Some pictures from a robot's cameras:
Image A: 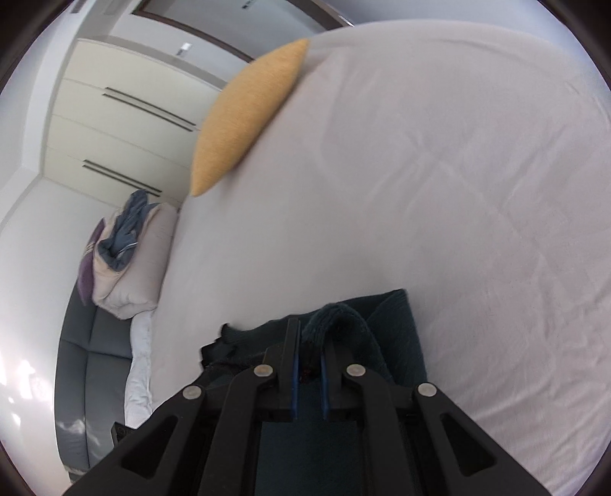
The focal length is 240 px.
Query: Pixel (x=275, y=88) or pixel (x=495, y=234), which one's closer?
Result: pixel (x=495, y=234)
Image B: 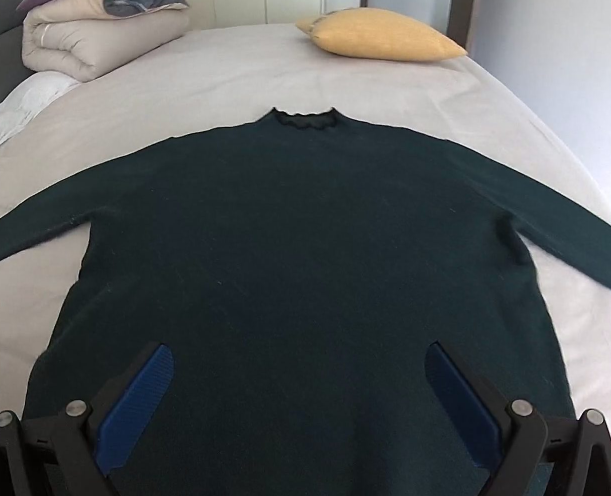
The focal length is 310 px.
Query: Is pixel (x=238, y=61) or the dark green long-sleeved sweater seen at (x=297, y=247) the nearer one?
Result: dark green long-sleeved sweater seen at (x=297, y=247)
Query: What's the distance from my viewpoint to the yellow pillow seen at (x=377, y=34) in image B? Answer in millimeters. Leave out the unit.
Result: 616
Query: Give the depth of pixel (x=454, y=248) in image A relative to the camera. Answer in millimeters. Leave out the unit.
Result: 120
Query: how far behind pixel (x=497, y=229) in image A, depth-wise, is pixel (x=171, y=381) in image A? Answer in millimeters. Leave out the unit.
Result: 404
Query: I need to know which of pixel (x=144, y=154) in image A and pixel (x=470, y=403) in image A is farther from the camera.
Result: pixel (x=144, y=154) in image A
